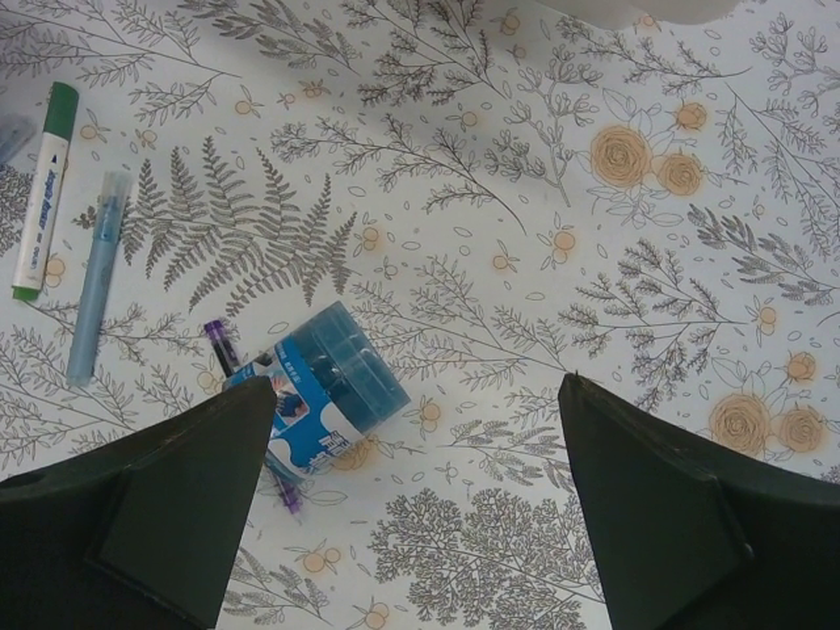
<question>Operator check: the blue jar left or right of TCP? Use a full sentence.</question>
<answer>Relative to the gripper, the blue jar is on the left.</answer>
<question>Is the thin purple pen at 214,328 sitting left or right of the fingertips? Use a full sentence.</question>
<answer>With respect to the fingers, the thin purple pen at 214,328 is located on the left.</answer>
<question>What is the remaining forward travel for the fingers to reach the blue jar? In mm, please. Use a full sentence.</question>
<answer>The remaining forward travel before the fingers are even with the blue jar is 46 mm.</answer>
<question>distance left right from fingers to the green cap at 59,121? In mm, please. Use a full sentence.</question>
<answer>Centering the tool tip on the green cap at 59,121 calls for a sideways translation of 204 mm to the left.</answer>
